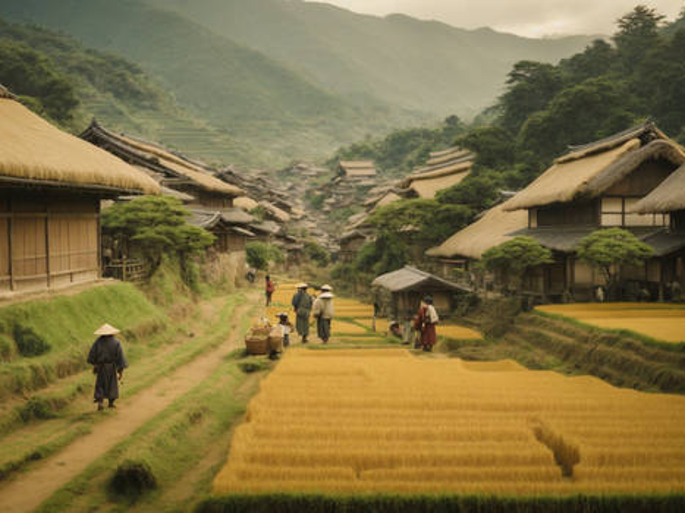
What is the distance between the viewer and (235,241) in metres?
37.0

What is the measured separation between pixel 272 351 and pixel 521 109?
48.0 m

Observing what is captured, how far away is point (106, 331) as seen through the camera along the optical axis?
9.87 m

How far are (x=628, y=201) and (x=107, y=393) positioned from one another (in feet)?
74.7

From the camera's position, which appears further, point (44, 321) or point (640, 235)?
point (640, 235)

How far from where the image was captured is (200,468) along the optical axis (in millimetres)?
8263

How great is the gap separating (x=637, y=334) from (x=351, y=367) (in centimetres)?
844

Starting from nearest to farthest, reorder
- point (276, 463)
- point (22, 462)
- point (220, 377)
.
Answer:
1. point (276, 463)
2. point (22, 462)
3. point (220, 377)

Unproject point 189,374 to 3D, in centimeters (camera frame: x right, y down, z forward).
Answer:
(-394, 305, 1353)

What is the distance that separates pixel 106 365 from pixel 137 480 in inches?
136

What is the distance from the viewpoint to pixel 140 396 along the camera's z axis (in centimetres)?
1131

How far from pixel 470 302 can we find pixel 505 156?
20.8m

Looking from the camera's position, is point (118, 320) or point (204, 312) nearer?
point (118, 320)

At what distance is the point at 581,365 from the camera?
15721 mm

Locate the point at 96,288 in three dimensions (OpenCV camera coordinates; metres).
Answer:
(-7.27, 0.93, 15.29)

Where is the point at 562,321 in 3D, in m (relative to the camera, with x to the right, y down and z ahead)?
(7.37, 2.20, 18.63)

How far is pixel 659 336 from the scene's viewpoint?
14.3 metres

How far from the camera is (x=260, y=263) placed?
141ft

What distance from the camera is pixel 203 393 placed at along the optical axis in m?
11.4

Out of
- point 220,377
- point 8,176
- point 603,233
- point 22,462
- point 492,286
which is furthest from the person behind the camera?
point 492,286

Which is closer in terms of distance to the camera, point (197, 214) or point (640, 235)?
point (640, 235)

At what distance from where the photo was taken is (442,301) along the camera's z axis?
84.7 feet

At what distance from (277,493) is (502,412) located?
13.1ft
